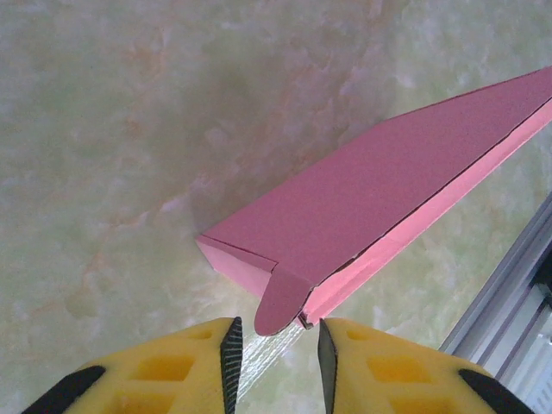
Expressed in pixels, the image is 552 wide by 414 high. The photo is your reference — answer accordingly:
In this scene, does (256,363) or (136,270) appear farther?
(256,363)

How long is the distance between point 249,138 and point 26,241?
16.0 cm

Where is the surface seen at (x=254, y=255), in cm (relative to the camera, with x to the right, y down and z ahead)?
(-1.0, 2.3, 15.7)

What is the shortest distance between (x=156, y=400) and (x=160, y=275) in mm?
181

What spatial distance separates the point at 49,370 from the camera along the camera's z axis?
0.200m

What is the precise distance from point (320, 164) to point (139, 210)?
0.450ft

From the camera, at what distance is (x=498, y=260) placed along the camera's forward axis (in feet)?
1.173

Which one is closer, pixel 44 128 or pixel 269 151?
pixel 44 128

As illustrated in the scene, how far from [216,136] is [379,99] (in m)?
0.159

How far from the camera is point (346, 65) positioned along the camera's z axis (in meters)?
0.299

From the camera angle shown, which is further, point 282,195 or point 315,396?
point 315,396

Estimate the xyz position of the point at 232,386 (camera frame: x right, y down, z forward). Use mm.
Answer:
(-11, 44, 83)

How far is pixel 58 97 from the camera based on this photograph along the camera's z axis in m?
0.212

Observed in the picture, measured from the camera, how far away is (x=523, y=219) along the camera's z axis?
378 millimetres

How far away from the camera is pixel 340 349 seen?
0.071 meters

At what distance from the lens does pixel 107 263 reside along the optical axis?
0.216 meters

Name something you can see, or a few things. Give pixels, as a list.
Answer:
- box (371, 198)

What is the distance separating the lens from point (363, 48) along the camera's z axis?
0.308 m
